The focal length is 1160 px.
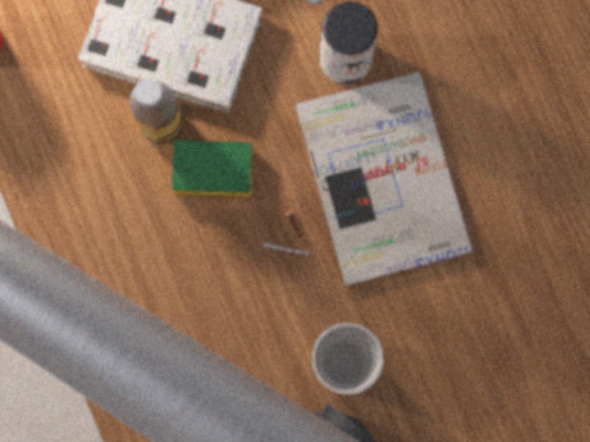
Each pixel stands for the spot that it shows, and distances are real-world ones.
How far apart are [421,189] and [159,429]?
785 mm

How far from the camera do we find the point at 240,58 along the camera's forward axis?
1.447 meters

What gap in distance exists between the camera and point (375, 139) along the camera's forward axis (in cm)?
145.1

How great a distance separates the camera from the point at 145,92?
1325 millimetres

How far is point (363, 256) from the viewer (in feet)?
4.675

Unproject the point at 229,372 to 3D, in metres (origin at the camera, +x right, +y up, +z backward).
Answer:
(-0.041, -0.095, -0.720)

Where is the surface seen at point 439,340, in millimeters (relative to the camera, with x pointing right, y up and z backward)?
(178, -147, -1418)

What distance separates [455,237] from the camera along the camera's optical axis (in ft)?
4.691

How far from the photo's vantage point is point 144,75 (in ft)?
4.733

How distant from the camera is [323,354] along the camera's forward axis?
1.403 meters

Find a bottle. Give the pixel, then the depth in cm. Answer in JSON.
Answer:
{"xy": [156, 110], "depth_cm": 134.6}

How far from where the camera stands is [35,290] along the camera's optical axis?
29.64 inches
